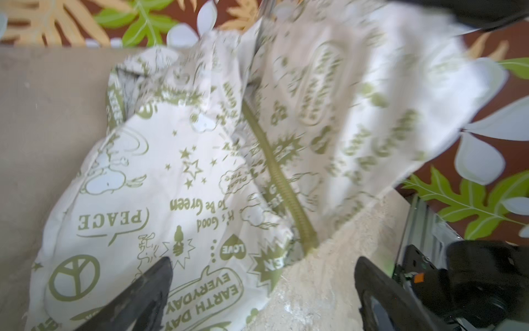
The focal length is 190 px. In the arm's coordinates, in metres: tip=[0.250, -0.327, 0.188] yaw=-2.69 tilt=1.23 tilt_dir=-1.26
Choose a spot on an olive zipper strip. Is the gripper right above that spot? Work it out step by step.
Olive zipper strip: pixel (275, 172)
Spot straight below the gripper: (219, 301)
Error right in the picture ≈ 0.037 m
Error up in the picture ≈ 0.112 m
Picture right, in the arm's axes = (cos(yaw), sin(yaw)) = (cos(-2.69), sin(-2.69)) = (-0.900, -0.436)
Picture up, in the arm's axes = (-sin(yaw), cos(yaw)) = (0.436, -0.900)
Move = error right × picture right + error up × picture up = 0.037 × (-0.900, -0.436) + 0.112 × (0.436, -0.900) = (0.016, -0.117) m
Goal = tip + move = (0.250, -0.327) + (0.016, -0.117) = (0.266, -0.444) m
Length of the move = √(0.016² + (-0.117)²) = 0.118 m
Lined up (within 0.02 m)? 0.118 ≥ 0.02, so no
